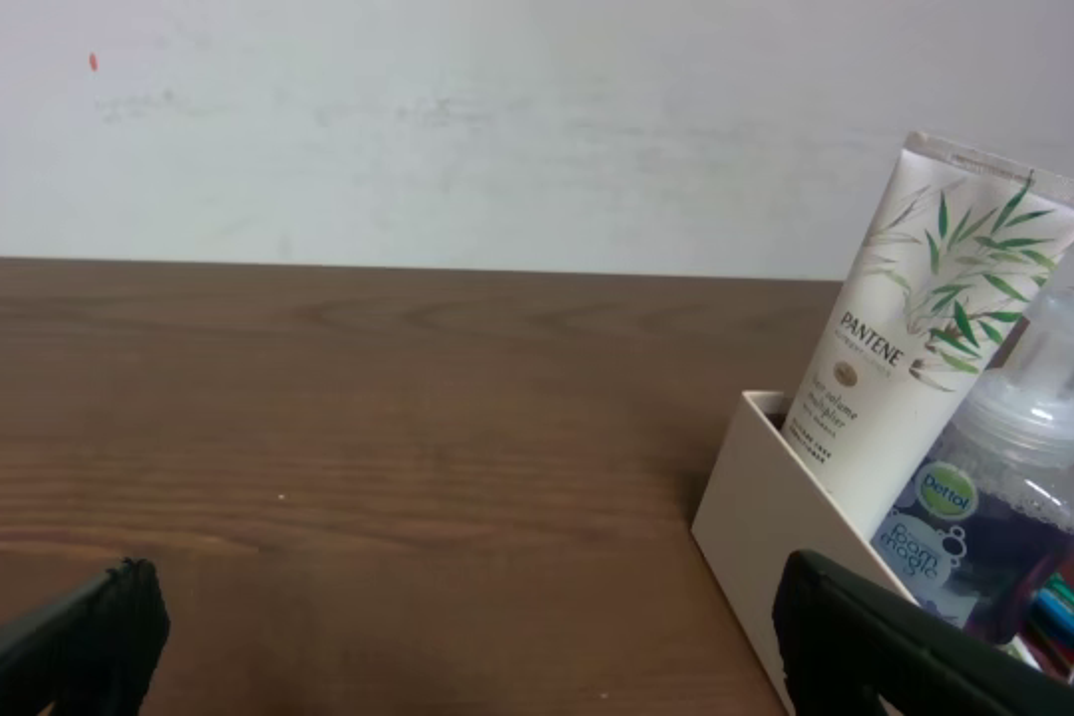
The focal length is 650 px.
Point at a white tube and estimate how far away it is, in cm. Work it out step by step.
Location: (977, 225)
Opposite edges: (803, 461), (1009, 164)
Span in the image = sqrt((1009 - 803)**2 + (461 - 164)**2) = 361 px
Physical span ~ 12.6 cm
Depth = focal length * physical span / span in the image = 650 * 12.6 / 361 = 22.7 cm
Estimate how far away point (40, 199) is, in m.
0.56
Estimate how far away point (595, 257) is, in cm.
64.5
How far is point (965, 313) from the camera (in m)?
0.21
